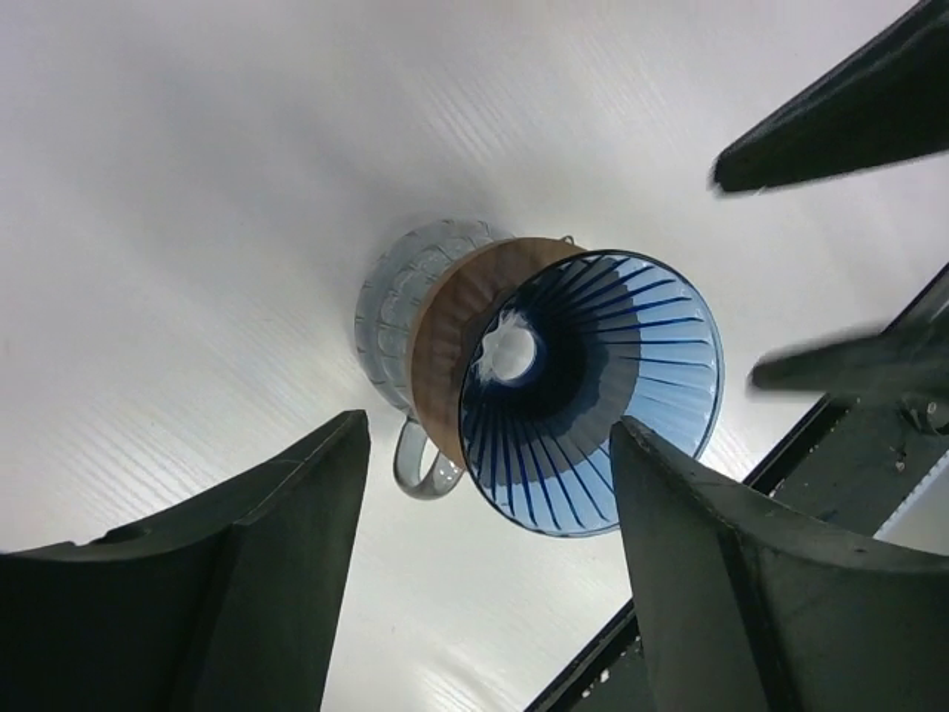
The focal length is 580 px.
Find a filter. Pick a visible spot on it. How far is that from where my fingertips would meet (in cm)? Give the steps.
Where the fingertips would meet: pixel (485, 431), depth: about 14.9 cm
Filter: pixel (608, 337), depth: about 22.8 cm
Ahead = object depth - fingertip depth = 22.8 - 14.9 = 7.9 cm
Right of the fingertips: about 4.9 cm
Down from the fingertips: about -2.7 cm
Total distance = sqrt(ahead^2 + right^2 + down^2) = sqrt(7.9^2 + 4.9^2 + (-2.7)^2) = 9.7 cm
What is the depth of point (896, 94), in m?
0.10
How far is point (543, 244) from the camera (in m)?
0.22
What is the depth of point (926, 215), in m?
0.43
